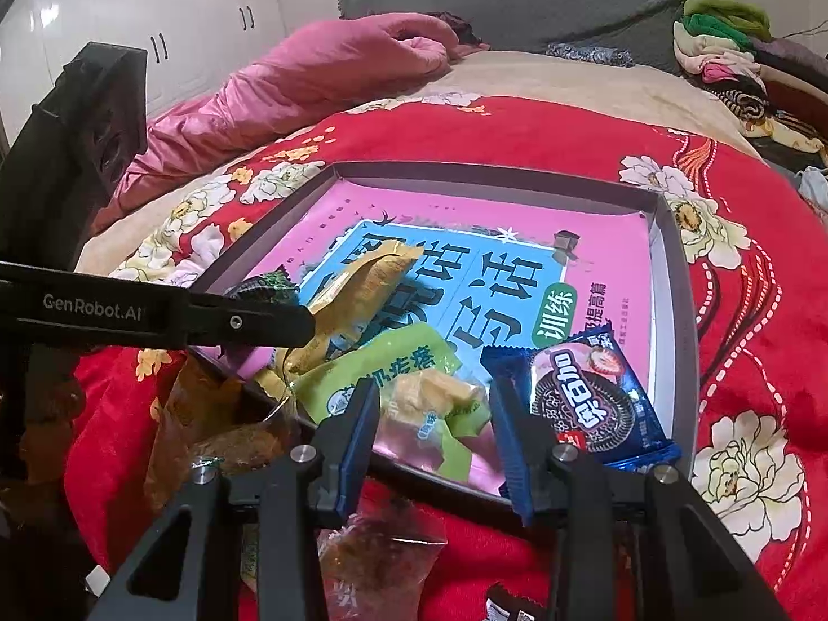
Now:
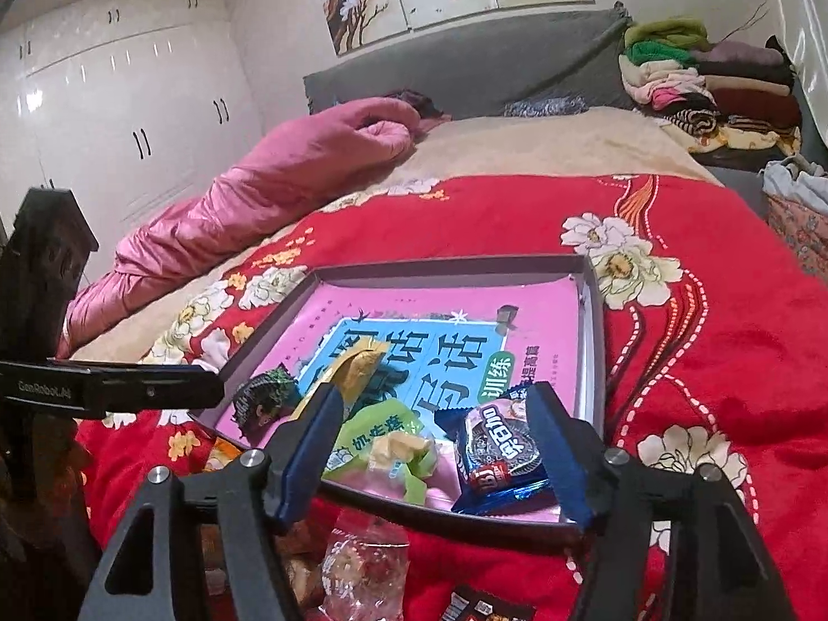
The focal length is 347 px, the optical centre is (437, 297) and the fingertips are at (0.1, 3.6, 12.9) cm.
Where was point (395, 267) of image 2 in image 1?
[431, 169]
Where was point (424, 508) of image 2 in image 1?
[468, 488]
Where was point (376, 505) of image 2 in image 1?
[396, 476]
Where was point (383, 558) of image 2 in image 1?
[404, 556]
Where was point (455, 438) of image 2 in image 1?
[510, 388]
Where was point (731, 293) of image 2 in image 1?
[796, 278]
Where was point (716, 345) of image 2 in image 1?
[788, 330]
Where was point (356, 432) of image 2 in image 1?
[372, 365]
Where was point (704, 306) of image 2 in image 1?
[774, 283]
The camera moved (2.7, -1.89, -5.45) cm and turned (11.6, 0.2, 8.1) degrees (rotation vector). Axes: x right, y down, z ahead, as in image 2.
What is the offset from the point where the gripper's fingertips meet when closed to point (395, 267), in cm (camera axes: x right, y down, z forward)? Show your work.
Match in image 1: (431, 169)
Lens distortion: small
With the camera's turn undone = (431, 169) rotated by (-11.6, -0.2, -8.1) degrees = (418, 246)
Shift in x = 418 - 395 = 23 px
Pixels from centre = 418 - 437 = -19 px
Depth = (focal length · move right - pixels from centre · move ahead) / shift = (347 · 2.7 - (-19) · (-5.45)) / 23 = (936.9 - 103.55) / 23 = 833.35 / 23 = 36.2 cm
Right of the camera = (x - centre x) · depth / focal length = (395 - 437) · 36.2 / 347 = -4.4 cm
Down from the camera = (y - centre y) · depth / focal length = (267 - 297) · 36.2 / 347 = -3.1 cm
From the fingertips = (right, down, depth) - fingertips = (-4.4, -3.1, 36.2) - (0.1, 3.6, 12.9) = (-4.5, -6.7, 23.3) cm
Between the fingers? no
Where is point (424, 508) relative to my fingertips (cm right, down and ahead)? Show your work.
Match in image 1: (468, 488)
Lens distortion: too large to triangulate
Estimated depth ≈ 13.9 cm
Right of the camera ≈ -0.6 cm
Down from the camera ≈ 9.7 cm
From the fingertips = (right, down, depth) - fingertips = (-0.6, 9.7, 13.9) - (0.1, 3.6, 12.9) = (-0.7, 6.1, 1.0) cm
Between the fingers? no
